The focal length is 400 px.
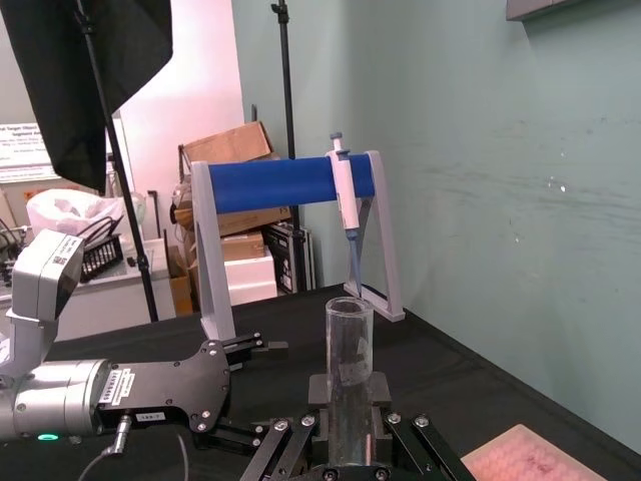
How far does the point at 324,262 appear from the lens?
5.663 feet

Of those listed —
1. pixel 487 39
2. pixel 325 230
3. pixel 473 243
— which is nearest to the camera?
pixel 487 39

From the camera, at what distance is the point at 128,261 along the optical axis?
3.612 feet

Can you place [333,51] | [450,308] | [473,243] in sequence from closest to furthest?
[473,243] < [450,308] < [333,51]

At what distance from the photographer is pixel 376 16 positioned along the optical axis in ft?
3.587

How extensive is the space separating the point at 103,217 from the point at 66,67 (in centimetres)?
40.1

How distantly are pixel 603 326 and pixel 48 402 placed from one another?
0.778m

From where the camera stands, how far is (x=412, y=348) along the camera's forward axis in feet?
1.895

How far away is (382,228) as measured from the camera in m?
0.649

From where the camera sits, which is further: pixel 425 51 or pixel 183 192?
pixel 183 192

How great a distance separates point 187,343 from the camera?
61.7 centimetres

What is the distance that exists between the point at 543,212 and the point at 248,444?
2.224ft

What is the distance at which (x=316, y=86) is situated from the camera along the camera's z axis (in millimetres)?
1498

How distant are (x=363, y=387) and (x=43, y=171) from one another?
9.074ft

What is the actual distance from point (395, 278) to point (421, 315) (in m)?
0.534

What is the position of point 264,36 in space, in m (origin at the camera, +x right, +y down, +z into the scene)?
(-0.293, -1.037, 1.933)

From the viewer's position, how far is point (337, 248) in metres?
1.586

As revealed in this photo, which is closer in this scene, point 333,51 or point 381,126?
point 381,126

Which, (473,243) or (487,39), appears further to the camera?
(473,243)

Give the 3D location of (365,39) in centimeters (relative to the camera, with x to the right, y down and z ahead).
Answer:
(12.0, -61.2, 115.7)

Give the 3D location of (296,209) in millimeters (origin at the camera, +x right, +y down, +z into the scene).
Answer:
(-84, -113, 1209)

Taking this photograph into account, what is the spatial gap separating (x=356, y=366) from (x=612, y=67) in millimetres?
686

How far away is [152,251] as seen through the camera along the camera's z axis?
1.355 m
